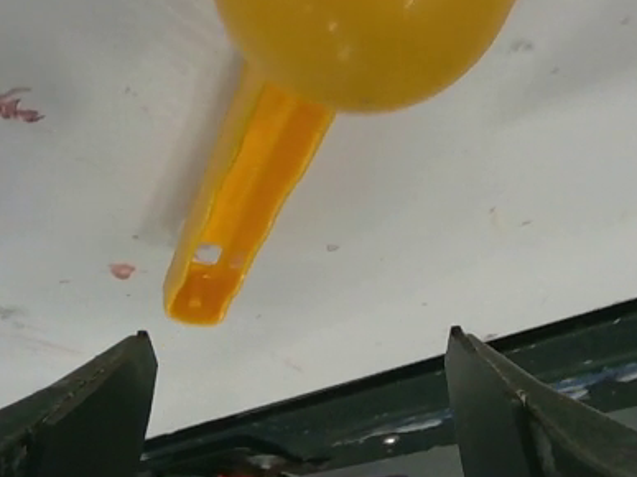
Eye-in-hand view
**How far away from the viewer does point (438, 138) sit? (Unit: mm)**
194 mm

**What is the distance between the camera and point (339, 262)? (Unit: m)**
0.255 m

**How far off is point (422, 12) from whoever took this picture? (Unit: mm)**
106 mm

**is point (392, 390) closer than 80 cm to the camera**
yes

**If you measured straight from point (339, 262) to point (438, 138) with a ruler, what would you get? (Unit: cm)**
7.8 cm

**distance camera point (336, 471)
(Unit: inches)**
21.2 in

